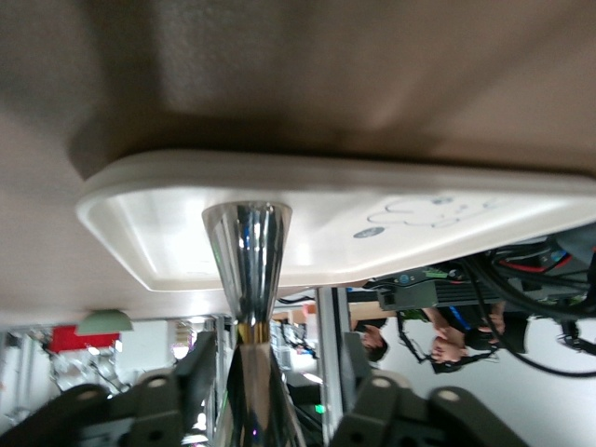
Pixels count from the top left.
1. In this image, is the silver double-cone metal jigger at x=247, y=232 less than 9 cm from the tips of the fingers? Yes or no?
Yes.
